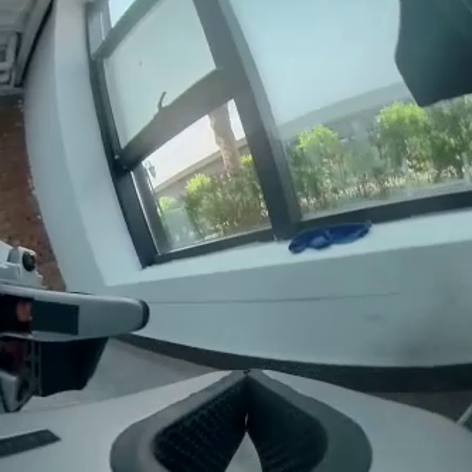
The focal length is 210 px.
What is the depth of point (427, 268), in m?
0.331
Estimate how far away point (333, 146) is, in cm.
63.5
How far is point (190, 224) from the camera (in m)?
1.077
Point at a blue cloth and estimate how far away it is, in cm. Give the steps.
Location: (316, 238)
Edges: (289, 243), (368, 230)
Span in the image = sqrt((368 - 289)**2 + (243 - 230)**2) = 80 px
Real span ~ 21.4 cm
Depth = focal length * real span / span in the image = 210 * 21.4 / 80 = 56.2 cm
